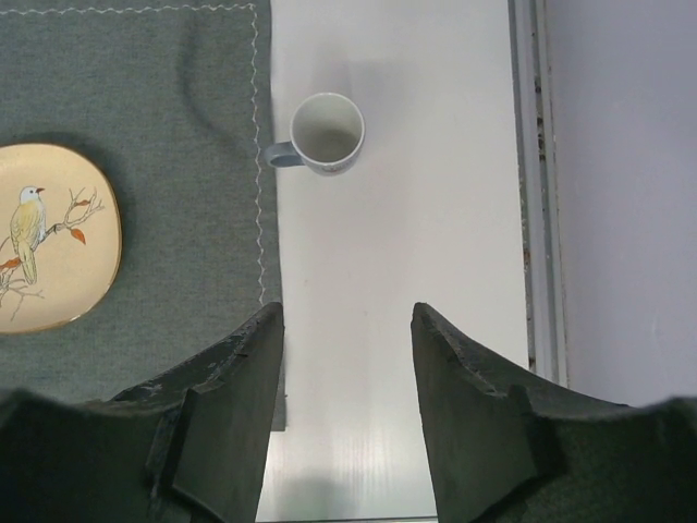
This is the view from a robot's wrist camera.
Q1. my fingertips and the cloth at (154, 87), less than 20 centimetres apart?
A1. no

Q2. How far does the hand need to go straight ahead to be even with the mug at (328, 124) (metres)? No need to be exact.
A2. 0.30 metres

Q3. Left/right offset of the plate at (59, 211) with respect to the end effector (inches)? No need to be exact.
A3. left 12 inches

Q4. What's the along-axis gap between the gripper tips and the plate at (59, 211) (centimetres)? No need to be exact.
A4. 25 centimetres

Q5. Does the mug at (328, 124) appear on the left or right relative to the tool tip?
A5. left

